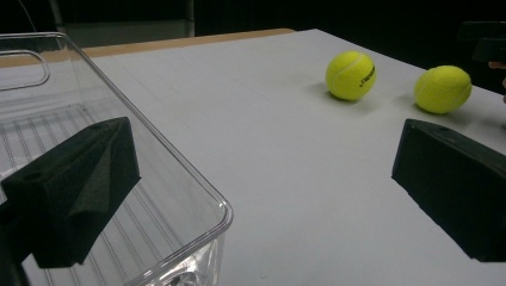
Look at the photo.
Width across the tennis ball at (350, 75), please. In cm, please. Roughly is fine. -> I'd estimate 6 cm.
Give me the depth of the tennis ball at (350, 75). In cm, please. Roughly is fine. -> It's about 34 cm away.
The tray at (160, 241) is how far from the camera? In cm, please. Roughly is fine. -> Depth: 17 cm.
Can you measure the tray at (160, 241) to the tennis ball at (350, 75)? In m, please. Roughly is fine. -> I'd say 0.29 m.
